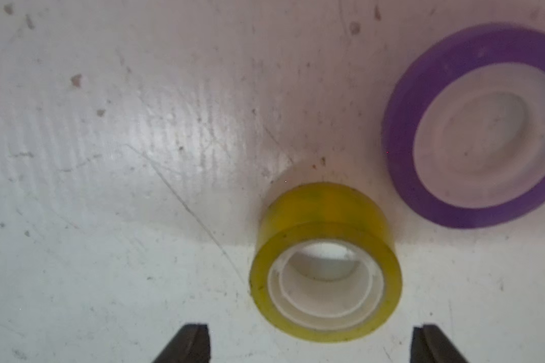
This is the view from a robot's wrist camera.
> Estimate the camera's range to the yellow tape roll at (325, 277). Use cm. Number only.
12.4
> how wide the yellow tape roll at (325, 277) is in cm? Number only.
4.3
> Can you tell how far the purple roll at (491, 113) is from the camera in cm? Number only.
9.6
